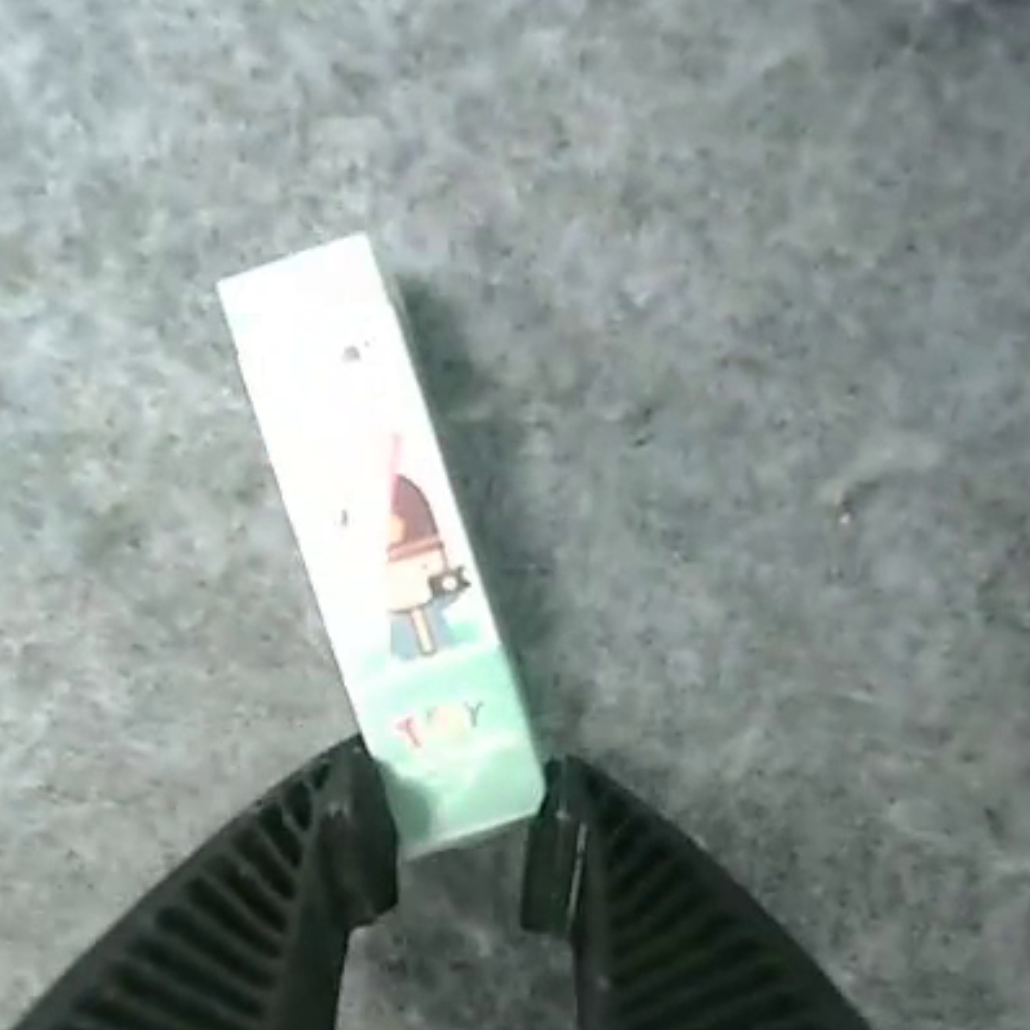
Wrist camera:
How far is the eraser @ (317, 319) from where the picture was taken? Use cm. It's roughly 11.0 centimeters from the lens.
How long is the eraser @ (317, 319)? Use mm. About 58 millimeters.
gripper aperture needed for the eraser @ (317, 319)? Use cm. Best guess: 1.6 centimeters.
